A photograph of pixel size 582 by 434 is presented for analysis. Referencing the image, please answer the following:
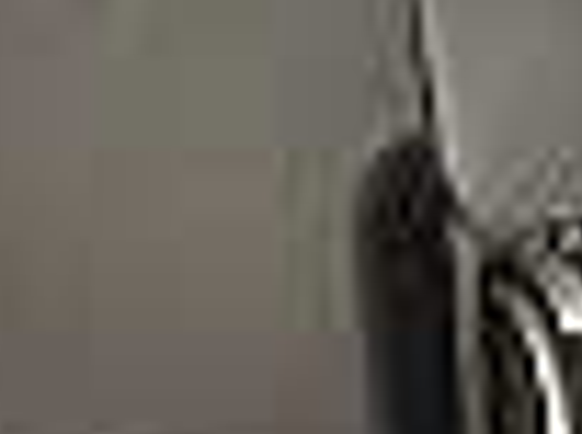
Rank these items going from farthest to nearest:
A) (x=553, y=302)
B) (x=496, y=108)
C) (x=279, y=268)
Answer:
(x=496, y=108) → (x=279, y=268) → (x=553, y=302)

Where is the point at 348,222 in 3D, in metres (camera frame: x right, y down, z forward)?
(0.024, 0.002, 0.432)

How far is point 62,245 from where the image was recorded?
42.5cm

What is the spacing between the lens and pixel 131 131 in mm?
432

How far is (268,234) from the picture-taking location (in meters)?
0.430

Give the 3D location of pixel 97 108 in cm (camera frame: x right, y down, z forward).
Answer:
(-7.5, -4.4, 43.2)

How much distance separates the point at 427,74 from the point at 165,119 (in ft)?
0.402

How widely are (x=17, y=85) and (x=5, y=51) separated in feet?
0.047

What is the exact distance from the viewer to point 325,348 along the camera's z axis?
0.424 m

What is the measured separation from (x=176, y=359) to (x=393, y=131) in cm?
12.6

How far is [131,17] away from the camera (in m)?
0.438

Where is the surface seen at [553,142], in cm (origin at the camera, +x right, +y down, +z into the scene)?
(12.6, -3.5, 48.6)

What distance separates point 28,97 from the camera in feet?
1.411

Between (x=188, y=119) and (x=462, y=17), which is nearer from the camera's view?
(x=188, y=119)

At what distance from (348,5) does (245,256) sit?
11.7 cm

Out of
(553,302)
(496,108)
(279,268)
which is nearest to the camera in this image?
(553,302)

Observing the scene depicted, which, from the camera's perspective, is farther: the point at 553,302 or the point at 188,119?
the point at 188,119

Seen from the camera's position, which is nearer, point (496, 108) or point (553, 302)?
point (553, 302)

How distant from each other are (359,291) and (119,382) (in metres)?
0.096

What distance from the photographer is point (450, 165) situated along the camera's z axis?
47.5cm

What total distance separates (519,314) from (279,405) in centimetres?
10.5

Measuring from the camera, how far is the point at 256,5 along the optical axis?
44.4cm

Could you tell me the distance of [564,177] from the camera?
48.3cm
